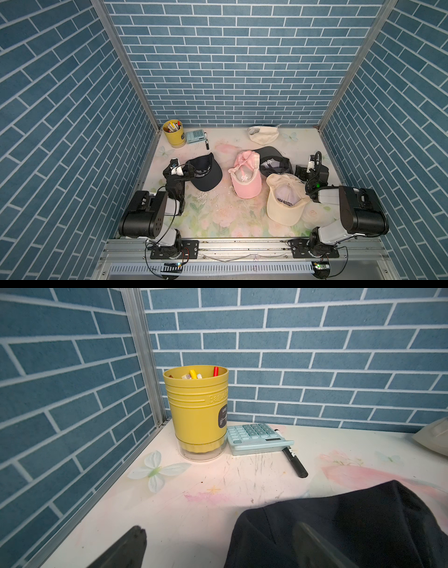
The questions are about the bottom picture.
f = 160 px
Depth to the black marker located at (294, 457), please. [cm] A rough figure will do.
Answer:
30 cm
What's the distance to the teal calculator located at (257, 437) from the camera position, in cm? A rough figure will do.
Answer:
34 cm
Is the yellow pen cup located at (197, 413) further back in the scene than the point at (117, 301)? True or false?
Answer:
false
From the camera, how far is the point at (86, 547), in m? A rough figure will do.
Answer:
0.20 m
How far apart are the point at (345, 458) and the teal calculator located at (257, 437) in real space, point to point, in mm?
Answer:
181 mm
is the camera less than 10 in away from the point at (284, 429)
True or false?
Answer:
false
